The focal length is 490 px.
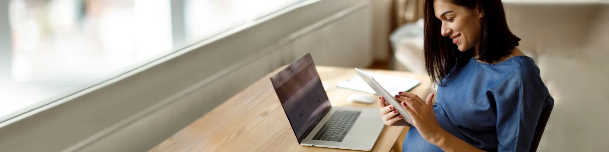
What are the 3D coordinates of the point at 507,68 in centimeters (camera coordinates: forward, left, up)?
(107, -44, 2)

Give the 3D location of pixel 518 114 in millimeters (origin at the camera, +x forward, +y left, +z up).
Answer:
(1028, -449, -80)

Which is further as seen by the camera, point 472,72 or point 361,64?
point 361,64

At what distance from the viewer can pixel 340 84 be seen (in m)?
2.03

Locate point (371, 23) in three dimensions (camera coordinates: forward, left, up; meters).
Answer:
(4.23, -0.57, 0.45)

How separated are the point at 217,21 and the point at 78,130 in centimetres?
91

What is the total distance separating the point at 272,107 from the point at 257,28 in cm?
65

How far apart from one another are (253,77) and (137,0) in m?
0.72

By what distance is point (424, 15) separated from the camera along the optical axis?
123cm

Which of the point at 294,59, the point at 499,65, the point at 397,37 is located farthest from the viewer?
the point at 397,37

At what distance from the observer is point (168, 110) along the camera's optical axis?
171 centimetres

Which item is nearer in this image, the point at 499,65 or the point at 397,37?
the point at 499,65

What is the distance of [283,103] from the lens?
1359 millimetres

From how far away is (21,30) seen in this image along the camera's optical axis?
49.3 inches

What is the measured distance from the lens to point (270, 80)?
1.35 metres

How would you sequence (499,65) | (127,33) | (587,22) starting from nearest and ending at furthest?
(499,65)
(127,33)
(587,22)

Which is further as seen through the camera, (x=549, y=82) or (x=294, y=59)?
(x=294, y=59)

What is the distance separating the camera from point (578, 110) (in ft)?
6.87

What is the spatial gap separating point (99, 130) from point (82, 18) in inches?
12.9

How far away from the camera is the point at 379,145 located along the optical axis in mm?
1386

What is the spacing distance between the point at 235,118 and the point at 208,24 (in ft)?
1.90

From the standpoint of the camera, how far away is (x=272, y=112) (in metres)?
1.67

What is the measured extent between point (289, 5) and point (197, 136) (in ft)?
4.43
